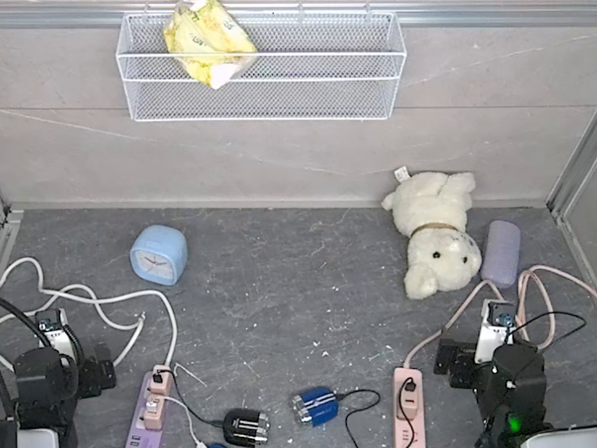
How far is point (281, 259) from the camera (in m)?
1.14
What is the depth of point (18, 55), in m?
1.01
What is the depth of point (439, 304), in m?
1.08
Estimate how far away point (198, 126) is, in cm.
111.1
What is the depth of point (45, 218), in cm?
122.2
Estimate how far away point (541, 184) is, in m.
1.24
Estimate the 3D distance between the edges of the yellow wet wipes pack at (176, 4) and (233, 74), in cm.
13.7
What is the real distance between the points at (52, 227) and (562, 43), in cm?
100.3
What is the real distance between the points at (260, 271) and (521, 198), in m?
0.60
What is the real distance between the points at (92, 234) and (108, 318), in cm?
22.1
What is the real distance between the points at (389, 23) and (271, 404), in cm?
63.8
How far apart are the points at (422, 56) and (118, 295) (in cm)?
68.5
